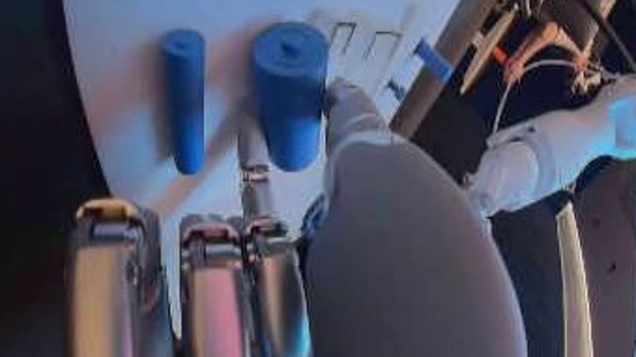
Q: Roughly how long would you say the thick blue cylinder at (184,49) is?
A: 4.7cm
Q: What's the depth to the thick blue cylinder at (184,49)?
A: 7.1cm
